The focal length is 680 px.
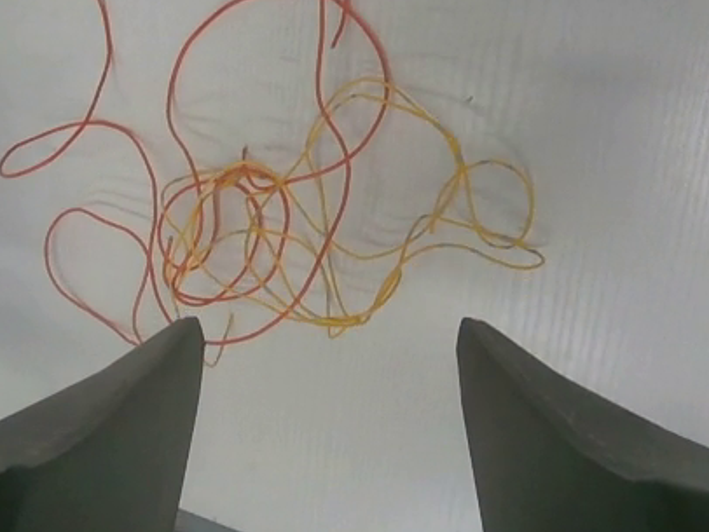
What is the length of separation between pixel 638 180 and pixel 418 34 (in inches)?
4.36

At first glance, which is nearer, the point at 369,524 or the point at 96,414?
the point at 96,414

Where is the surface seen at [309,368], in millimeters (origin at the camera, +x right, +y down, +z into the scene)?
(-22, 52, 355)

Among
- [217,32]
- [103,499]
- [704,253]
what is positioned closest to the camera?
[103,499]

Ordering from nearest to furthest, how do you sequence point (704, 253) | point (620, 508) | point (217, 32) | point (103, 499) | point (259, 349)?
1. point (620, 508)
2. point (103, 499)
3. point (704, 253)
4. point (217, 32)
5. point (259, 349)

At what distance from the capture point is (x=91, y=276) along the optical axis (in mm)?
391

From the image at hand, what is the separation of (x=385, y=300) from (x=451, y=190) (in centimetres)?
6.3

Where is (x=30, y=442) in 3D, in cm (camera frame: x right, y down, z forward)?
(-3.8, 2.1, 8.0)

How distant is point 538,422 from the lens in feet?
0.301

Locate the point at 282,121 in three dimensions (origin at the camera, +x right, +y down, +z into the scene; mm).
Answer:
(-34, -70, 327)

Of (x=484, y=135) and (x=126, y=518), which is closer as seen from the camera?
(x=126, y=518)

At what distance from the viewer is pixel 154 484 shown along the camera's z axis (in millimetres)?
111

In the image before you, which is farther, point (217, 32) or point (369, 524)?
point (369, 524)

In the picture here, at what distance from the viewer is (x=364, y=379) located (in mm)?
346

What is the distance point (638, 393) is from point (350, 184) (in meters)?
0.156

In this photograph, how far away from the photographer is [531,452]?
0.096 m

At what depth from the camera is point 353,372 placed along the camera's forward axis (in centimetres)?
34.7

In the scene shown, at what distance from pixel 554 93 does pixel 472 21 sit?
1.81 inches

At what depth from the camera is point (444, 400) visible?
33.5 centimetres

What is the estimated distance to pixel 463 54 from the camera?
29.4 cm

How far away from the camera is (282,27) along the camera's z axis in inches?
12.49

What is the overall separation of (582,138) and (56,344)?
32.1 cm
